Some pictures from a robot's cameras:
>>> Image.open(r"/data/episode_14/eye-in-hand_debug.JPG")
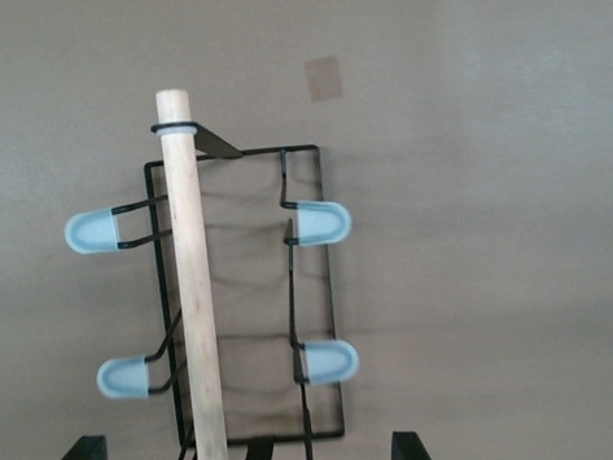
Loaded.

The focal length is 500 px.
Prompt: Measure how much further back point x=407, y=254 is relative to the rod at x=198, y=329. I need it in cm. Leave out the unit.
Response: 18.3

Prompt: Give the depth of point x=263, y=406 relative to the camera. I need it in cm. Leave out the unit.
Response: 39.6

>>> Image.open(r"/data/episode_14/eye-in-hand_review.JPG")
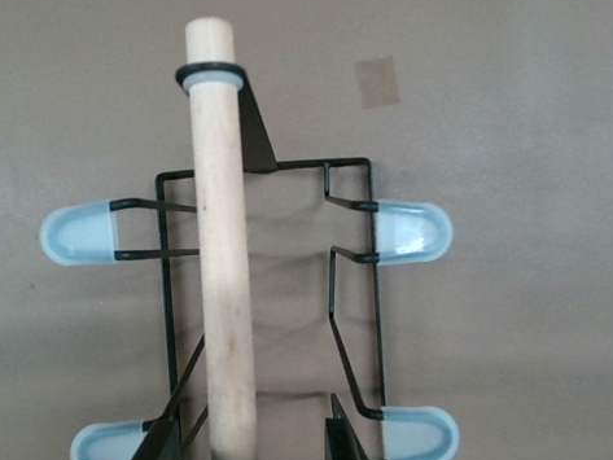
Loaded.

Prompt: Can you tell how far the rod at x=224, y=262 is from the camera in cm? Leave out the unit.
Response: 13.1

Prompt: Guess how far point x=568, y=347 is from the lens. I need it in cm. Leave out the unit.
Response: 30.9

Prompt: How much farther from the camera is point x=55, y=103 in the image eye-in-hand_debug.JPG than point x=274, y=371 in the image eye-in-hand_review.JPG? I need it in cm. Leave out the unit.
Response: 6.8

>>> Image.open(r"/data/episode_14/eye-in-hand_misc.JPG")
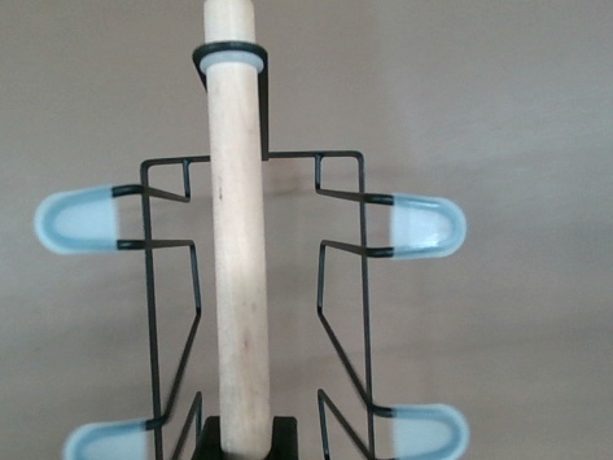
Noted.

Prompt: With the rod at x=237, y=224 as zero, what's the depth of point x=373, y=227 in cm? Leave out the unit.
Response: 27.8

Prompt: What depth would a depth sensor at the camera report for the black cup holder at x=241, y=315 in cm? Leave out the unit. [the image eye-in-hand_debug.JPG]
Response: 39.0

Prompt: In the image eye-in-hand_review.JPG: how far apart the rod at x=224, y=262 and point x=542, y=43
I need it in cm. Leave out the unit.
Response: 27.5

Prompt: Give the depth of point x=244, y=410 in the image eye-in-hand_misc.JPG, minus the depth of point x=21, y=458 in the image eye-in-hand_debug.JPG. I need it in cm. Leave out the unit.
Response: -27.7

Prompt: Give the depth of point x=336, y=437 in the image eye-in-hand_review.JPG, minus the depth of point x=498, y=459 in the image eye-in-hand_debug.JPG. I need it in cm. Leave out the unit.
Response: -25.5

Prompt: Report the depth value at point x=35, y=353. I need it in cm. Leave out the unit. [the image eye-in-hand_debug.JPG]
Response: 39.3

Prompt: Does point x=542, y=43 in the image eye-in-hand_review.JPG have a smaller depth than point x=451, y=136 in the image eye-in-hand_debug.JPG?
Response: yes

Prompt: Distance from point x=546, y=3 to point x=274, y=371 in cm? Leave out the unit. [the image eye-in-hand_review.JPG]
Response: 28.0

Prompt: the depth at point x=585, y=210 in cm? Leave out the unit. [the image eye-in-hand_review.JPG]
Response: 31.2

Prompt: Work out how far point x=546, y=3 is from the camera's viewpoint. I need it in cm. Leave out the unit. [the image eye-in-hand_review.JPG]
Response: 31.6

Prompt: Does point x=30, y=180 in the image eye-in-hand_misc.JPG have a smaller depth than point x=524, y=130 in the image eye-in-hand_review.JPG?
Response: no

